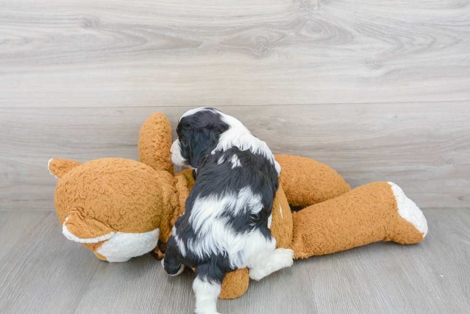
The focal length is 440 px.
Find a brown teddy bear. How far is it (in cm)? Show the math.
Pixel: (160, 196)
Edge pixels: (57, 193), (425, 219)
Span in pixels = sqrt((425 - 57)^2 + (219 - 193)^2) = 369 px
Real span: about 55.0 cm
Distance = focal length * real span / span in pixels = 440 * 55.0 / 369 = 65.6 cm
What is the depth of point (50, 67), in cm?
71.9
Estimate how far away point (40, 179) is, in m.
0.793
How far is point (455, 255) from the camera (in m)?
0.681
